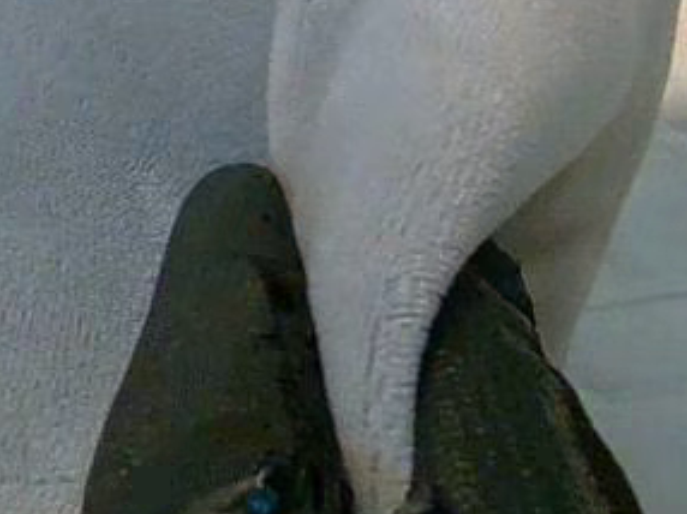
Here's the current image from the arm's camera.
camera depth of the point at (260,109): 10.1 cm.
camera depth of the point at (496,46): 7.8 cm.
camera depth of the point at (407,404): 6.6 cm.
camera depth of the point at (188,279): 7.3 cm.
